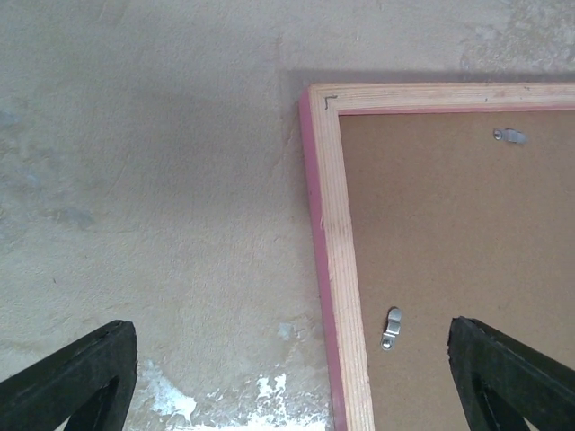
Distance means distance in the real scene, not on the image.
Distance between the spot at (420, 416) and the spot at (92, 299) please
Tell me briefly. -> Approximately 0.188 m.
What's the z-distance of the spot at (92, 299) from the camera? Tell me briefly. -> I'd say 0.169 m.
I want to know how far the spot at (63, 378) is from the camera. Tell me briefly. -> 0.066 m or so.
